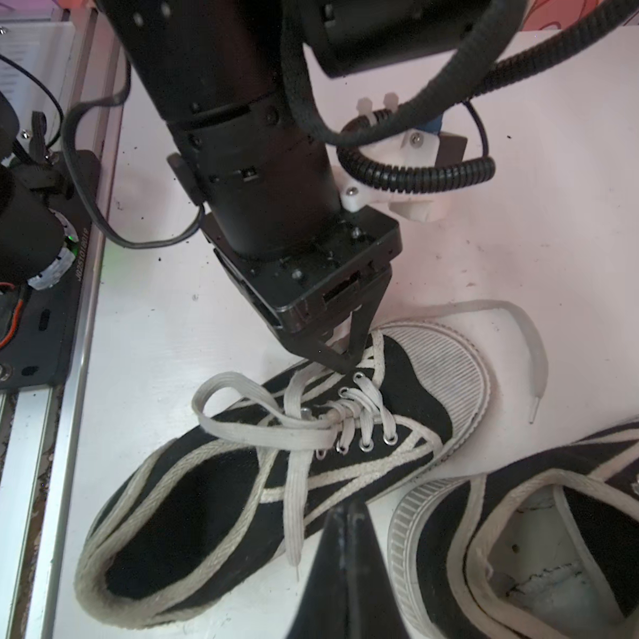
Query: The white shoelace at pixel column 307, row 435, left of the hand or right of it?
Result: It's left for the white shoelace at pixel column 307, row 435.
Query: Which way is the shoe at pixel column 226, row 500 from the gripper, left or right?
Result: Confirmed: left.
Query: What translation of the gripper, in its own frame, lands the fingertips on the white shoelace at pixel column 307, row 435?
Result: The gripper should go 0.023 m left, 0.034 m down and 0.066 m forward.
